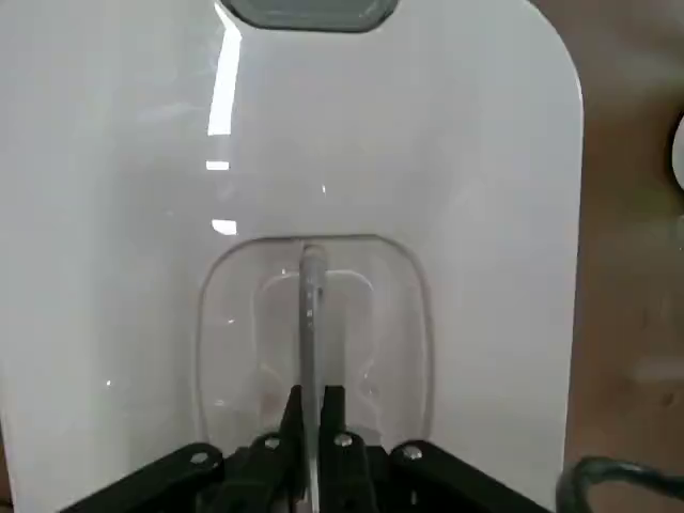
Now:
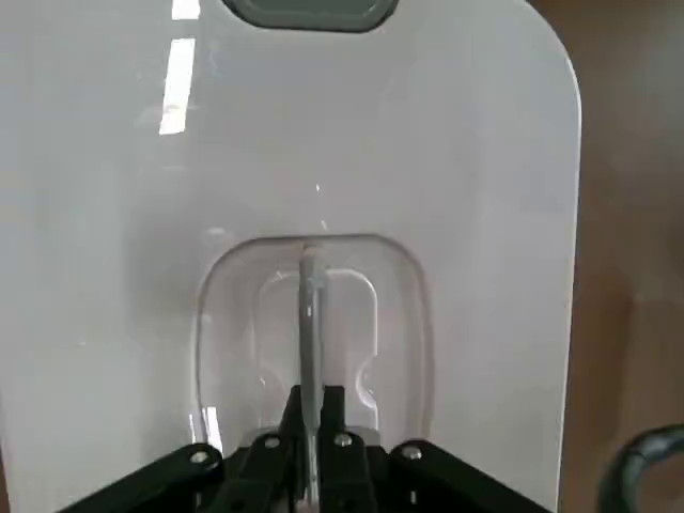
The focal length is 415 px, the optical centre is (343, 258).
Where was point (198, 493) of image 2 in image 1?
on the gripper
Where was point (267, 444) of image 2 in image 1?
on the gripper
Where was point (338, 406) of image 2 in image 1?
on the gripper
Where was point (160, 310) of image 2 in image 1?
out of view
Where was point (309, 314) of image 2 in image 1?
moved
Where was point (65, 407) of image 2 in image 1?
out of view
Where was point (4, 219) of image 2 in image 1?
out of view
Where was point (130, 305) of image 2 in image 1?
out of view
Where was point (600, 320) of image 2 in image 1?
hidden
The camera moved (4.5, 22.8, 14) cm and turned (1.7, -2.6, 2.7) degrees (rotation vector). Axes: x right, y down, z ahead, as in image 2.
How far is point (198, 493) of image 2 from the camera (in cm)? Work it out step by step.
Match in image 1: it moves with the camera, so can't triangulate
Depth ≈ 9.4 cm
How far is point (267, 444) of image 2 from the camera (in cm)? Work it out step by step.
Match in image 1: it moves with the camera, so can't triangulate
Depth ≈ 10.7 cm
